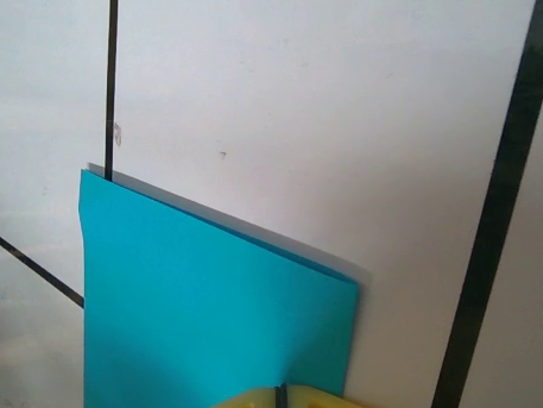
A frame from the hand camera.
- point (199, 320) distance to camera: 10.8 cm.
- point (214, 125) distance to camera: 10.0 cm.
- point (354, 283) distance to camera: 7.9 cm.
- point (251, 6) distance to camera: 9.0 cm.
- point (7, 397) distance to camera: 21.0 cm.
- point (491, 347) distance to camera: 6.5 cm.
